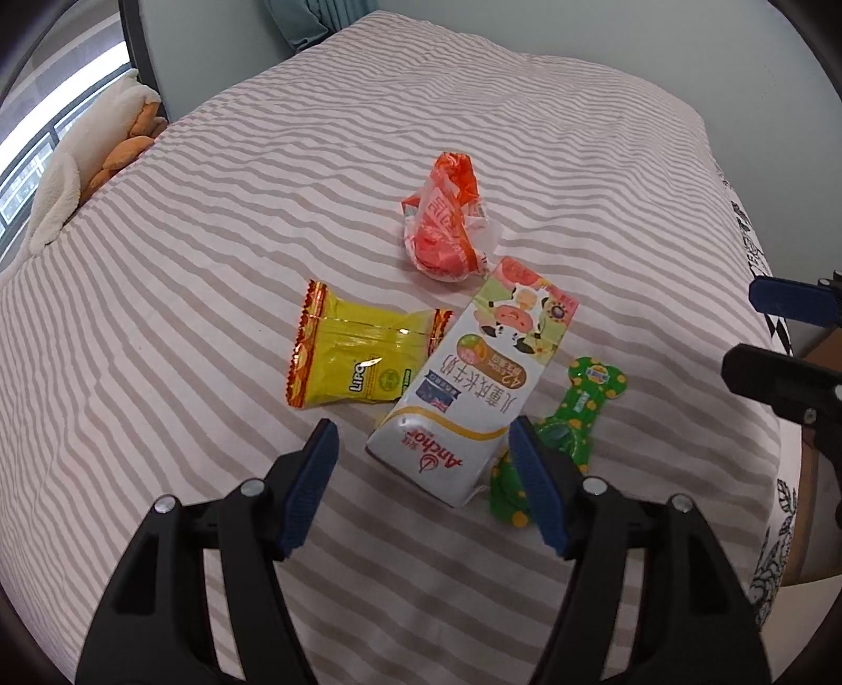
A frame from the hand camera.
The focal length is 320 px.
Operator: Given a 0.098 meters finger opening, is the milk carton @ (442, 433) narrow enough? Answer in JSON.
Robot: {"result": true}
Operator: Relative to the yellow packet @ (352, 350), how far left/right, up/down and forward/back is the milk carton @ (442, 433), using the camera's directions? (Unit: meters) Count right and up and forward as positive. Answer in JSON.
Robot: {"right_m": 0.044, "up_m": -0.034, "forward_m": -0.027}
